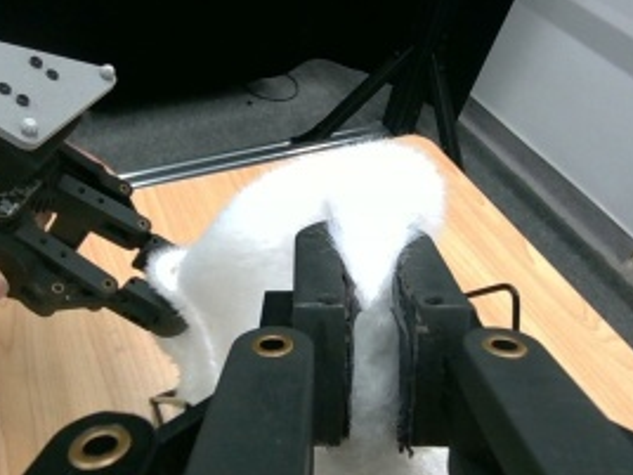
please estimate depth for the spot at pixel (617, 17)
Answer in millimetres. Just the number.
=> 1254
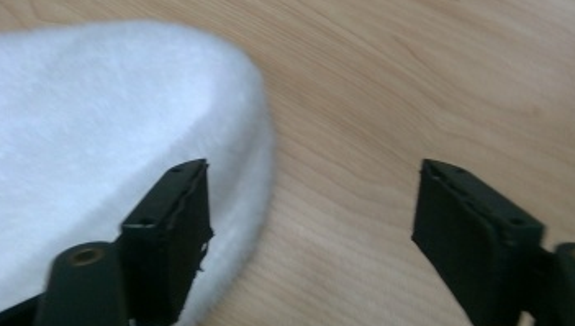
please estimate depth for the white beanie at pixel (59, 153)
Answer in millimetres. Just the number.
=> 154
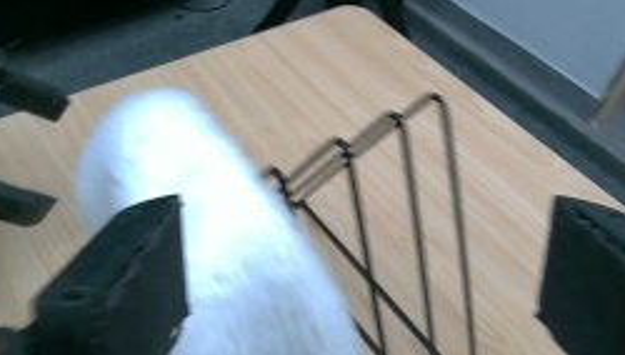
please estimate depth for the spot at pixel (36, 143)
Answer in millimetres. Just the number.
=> 453
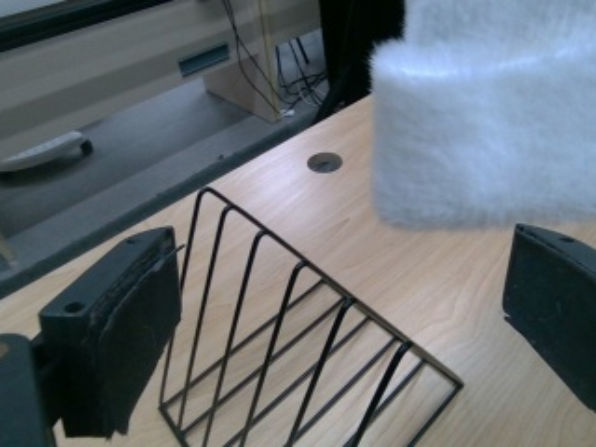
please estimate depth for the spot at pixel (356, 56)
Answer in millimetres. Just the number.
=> 1522
